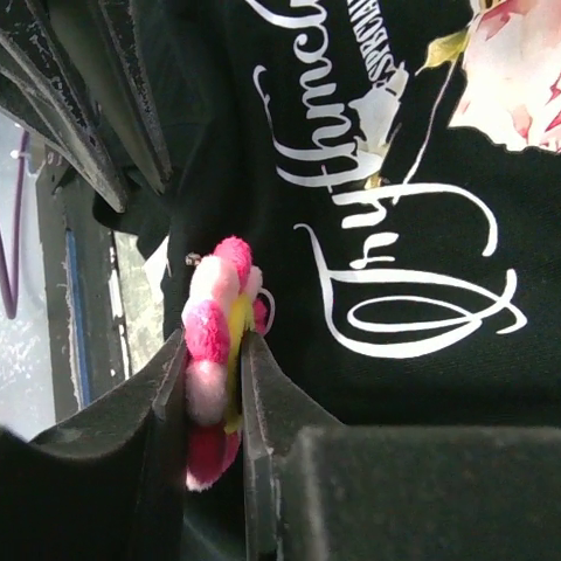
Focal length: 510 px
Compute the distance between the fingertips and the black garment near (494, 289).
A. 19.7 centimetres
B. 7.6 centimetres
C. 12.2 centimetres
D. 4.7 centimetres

B

